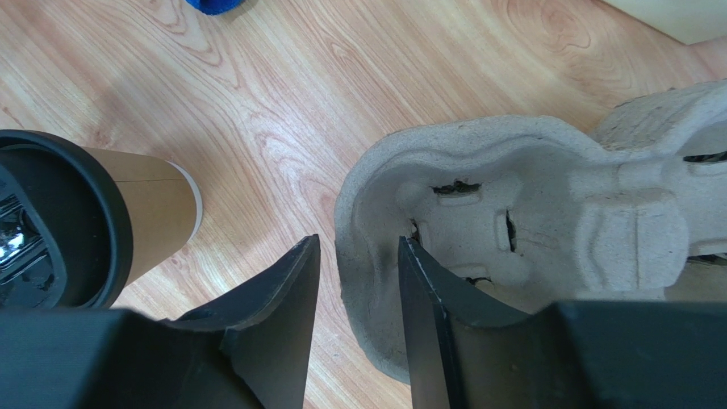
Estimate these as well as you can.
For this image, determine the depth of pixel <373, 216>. The camera is 0.149 m from pixel <373, 216>.
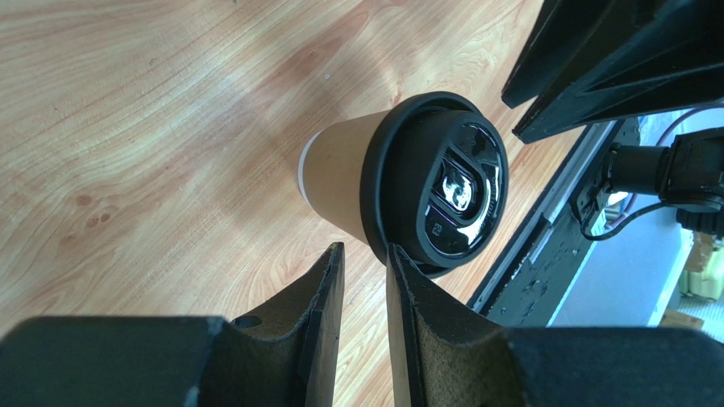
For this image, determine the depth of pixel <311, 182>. The camera is 0.209 m from pixel <311, 182>.
